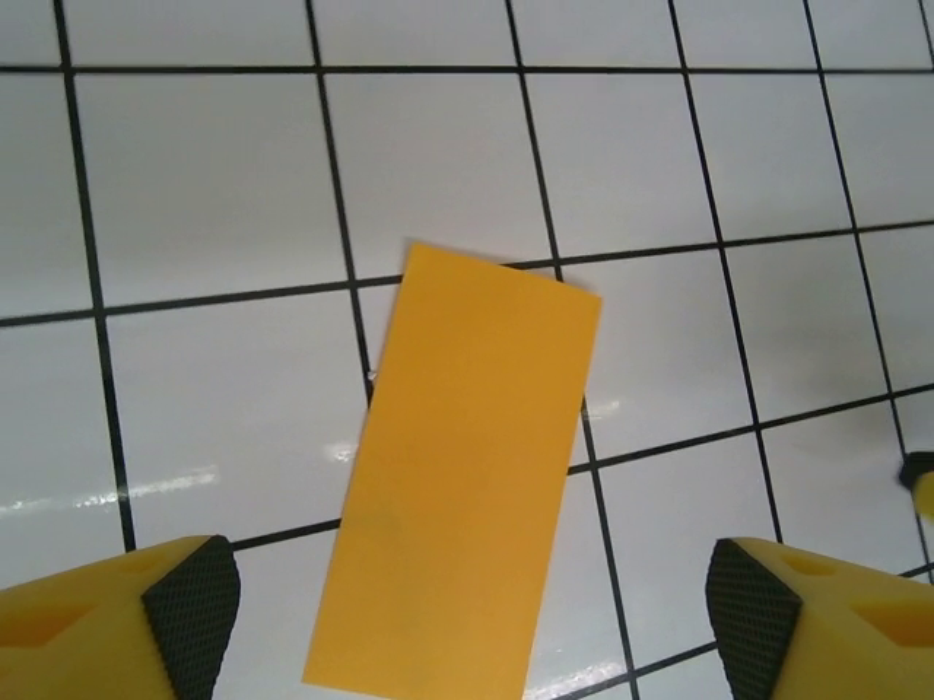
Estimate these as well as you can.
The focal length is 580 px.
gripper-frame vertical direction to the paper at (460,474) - down
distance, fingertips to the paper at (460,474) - 16.5 cm
